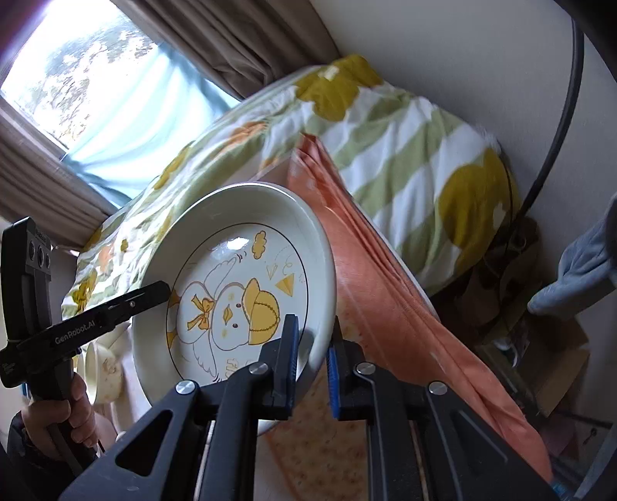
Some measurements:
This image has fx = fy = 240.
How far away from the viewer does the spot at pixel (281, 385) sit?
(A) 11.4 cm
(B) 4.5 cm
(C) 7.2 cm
C
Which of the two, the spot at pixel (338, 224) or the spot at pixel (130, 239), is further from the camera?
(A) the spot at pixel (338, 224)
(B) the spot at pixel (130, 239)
B
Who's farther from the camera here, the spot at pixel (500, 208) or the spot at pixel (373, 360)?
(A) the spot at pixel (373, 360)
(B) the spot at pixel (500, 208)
B
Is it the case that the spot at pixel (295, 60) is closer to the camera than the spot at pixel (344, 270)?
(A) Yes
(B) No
B
